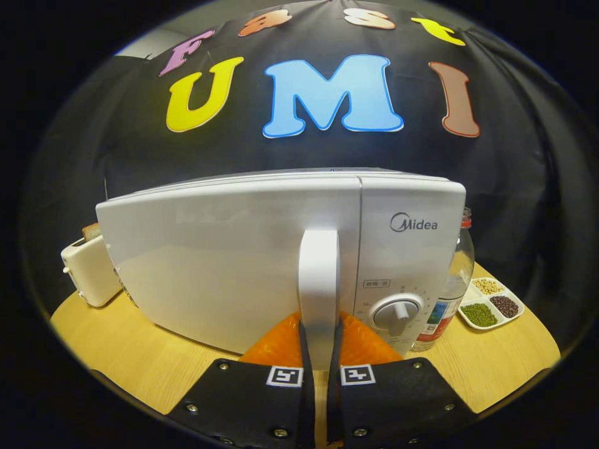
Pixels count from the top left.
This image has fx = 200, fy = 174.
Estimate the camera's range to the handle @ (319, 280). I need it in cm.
Its depth is about 9.9 cm.
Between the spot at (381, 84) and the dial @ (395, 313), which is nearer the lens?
The dial @ (395, 313), by the look of it.
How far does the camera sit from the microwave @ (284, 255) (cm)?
Estimated at 12.3 cm.
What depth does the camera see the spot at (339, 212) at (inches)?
4.3 in or so.
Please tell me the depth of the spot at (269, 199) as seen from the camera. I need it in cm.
Looks like 11.5 cm.
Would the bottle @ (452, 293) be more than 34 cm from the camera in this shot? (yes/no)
No
